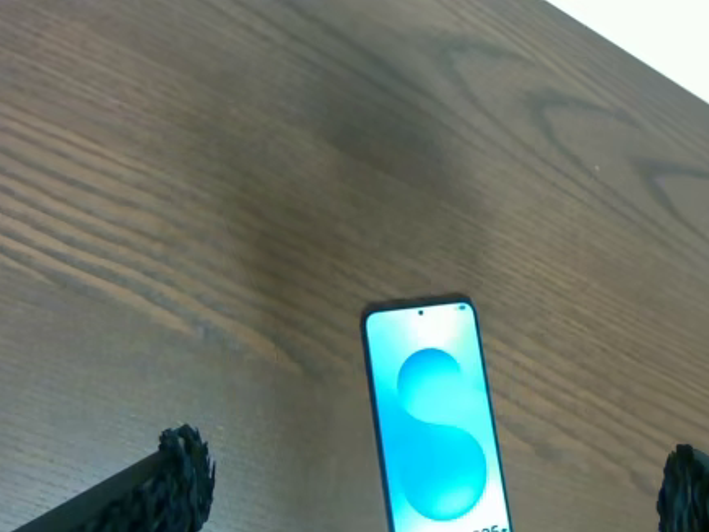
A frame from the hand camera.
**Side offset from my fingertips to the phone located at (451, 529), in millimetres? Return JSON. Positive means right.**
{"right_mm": 10}

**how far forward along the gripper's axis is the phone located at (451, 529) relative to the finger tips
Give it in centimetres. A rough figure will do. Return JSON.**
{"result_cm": 15}

